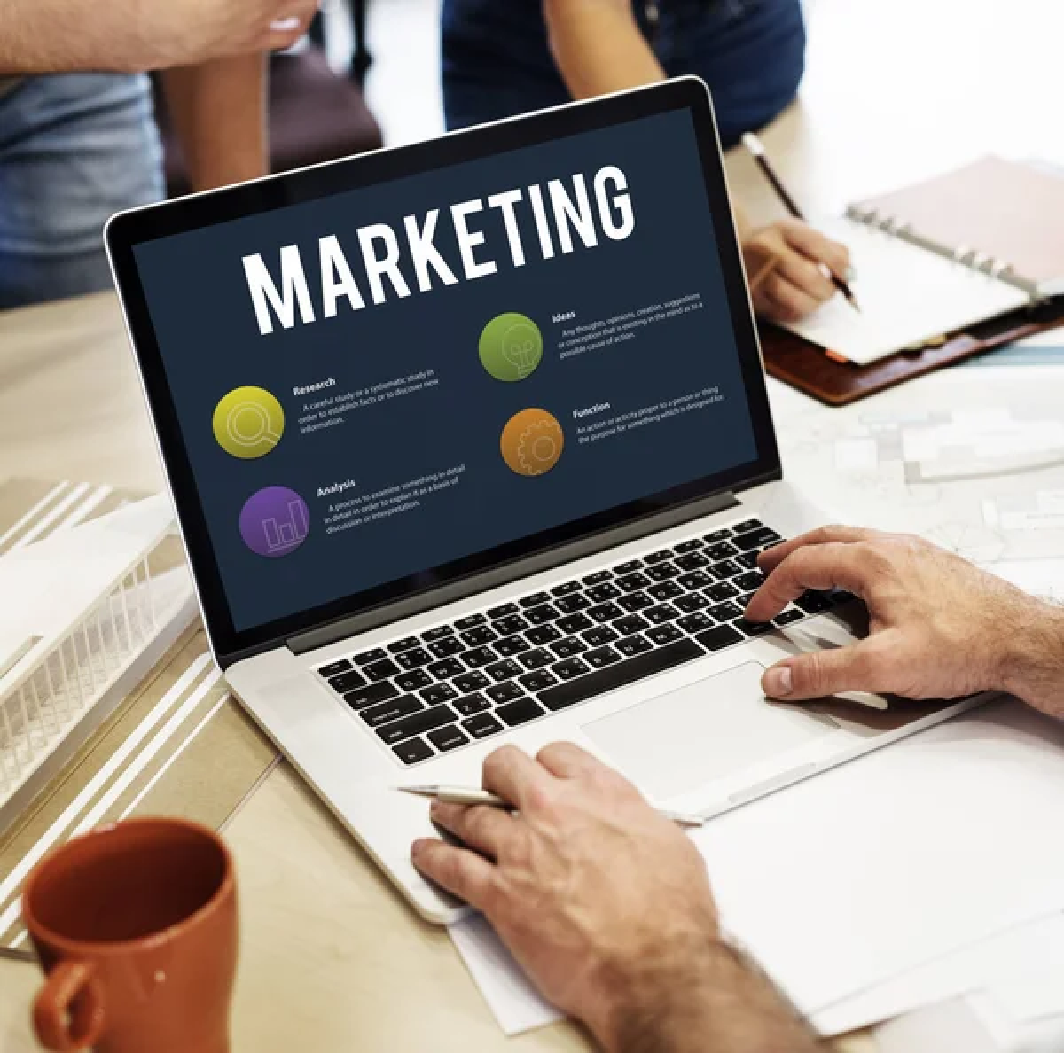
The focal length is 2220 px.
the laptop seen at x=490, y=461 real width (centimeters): 33
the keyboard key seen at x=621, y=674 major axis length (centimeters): 10
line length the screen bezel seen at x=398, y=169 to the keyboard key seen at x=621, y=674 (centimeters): 29
